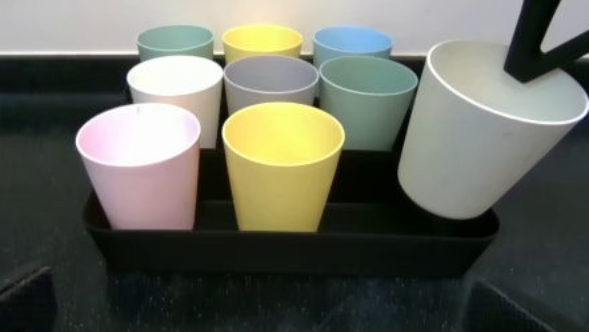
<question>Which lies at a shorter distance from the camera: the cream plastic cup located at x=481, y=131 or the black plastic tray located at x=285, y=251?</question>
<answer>It's the cream plastic cup.</answer>
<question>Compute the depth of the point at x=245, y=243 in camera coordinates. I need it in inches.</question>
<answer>Estimated at 10.4 in.</answer>
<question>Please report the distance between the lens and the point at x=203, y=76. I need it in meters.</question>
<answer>It's 0.369 m away.</answer>
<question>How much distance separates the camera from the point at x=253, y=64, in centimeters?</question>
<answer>It's roughly 38.0 cm from the lens.</answer>
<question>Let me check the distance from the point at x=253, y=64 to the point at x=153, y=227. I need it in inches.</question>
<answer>Around 7.0 in.</answer>
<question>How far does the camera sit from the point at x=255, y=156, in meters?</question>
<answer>0.307 m or so.</answer>
